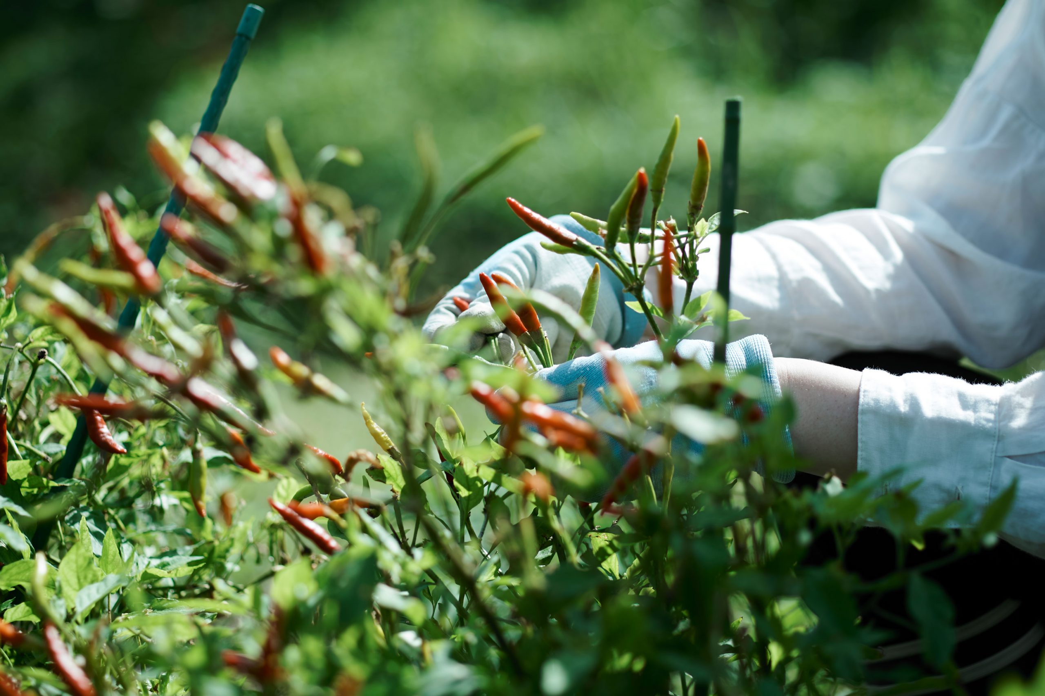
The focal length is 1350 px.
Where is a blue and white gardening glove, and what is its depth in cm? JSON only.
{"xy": [648, 377], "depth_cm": 99.3}
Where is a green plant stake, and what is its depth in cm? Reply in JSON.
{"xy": [728, 219], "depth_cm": 78.3}
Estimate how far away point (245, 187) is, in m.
0.66
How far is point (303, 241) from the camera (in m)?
0.65
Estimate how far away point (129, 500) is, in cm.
112.9
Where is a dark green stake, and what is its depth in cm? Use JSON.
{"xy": [162, 238], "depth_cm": 102.1}
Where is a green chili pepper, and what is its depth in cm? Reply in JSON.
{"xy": [586, 307], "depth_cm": 90.5}
